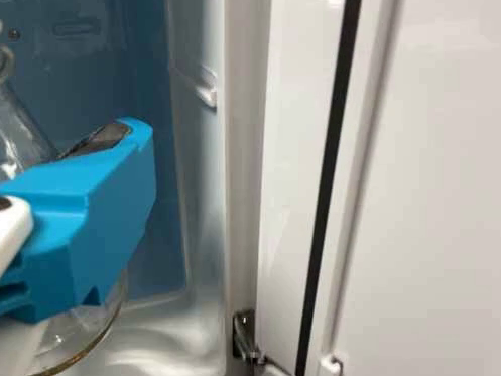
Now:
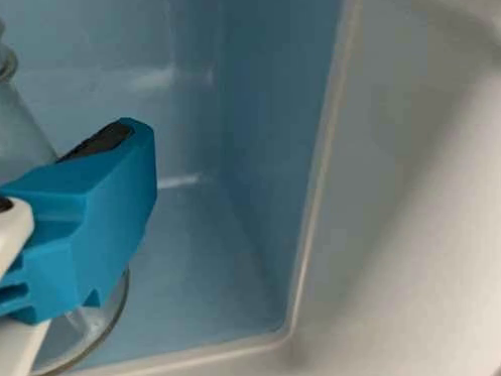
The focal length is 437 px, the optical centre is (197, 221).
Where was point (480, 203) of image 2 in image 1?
[209, 162]
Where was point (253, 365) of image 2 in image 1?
[162, 310]
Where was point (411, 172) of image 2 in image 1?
[198, 158]
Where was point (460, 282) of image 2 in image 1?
[213, 201]
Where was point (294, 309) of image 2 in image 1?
[186, 270]
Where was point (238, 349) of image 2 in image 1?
[153, 302]
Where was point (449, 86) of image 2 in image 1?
[197, 116]
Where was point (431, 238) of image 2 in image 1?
[206, 186]
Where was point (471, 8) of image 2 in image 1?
[194, 85]
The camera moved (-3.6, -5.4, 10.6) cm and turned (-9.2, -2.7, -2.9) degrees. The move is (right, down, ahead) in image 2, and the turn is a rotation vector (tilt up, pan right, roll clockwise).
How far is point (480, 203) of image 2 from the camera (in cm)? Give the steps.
Match in image 1: (209, 162)
Lens distortion: small
Corrected for the turn = (209, 162) rotated by (9.2, 2.7, 2.9) degrees = (235, 89)
Disparity in x = 235 − 480 = -245 px
Pixels from centre = 235 − 197 = 38 px
Depth = (focal length × move right − pixels from centre × move ahead) ÷ disparity = (437 × (-3.6) − 38 × 10.6) ÷ (-245) = (-1573.2 − 402.8) ÷ (-245) = -1976 ÷ (-245) = 8.1 cm
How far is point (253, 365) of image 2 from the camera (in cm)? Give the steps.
Match in image 1: (162, 310)
Lens distortion: small
Corrected for the turn = (162, 310) rotated by (9.2, 2.7, 2.9) degrees = (181, 237)
Disparity in y = 237 − 365 = -128 px
Pixels from centre = 237 − 221 = 16 px
Depth = (focal length × move down − pixels from centre × move ahead) ÷ disparity = (437 × (-5.4) − 16 × 10.6) ÷ (-128) = (-2359.8 − 169.6) ÷ (-128) = -2529.4 ÷ (-128) = 19.8 cm
